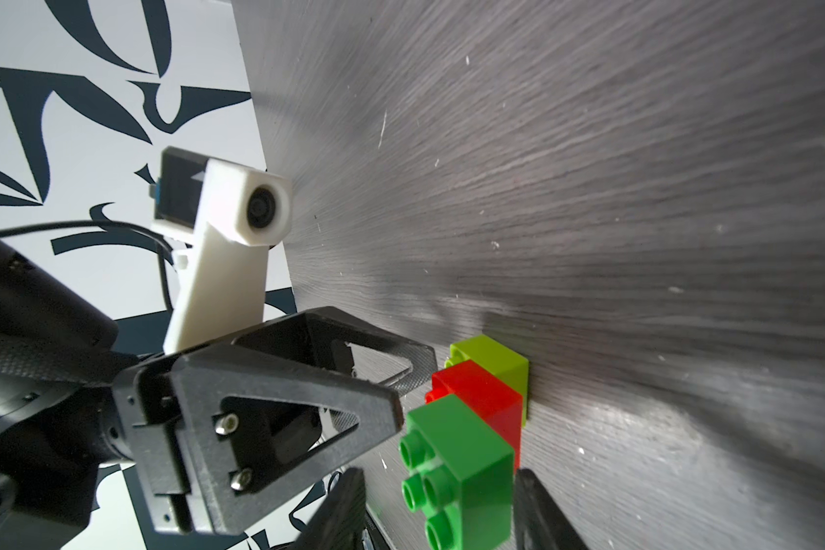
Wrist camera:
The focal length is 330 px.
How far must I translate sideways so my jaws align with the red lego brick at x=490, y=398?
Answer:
The lateral move that lines the hand up with the red lego brick at x=490, y=398 is 1.5 cm to the right.
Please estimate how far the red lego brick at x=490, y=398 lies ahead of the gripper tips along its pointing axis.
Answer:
To be level with the red lego brick at x=490, y=398, the gripper must still advance 2.7 cm.
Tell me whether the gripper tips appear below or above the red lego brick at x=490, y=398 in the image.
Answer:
In the image, the gripper tips are below the red lego brick at x=490, y=398.
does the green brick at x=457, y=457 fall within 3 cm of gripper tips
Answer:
Yes.
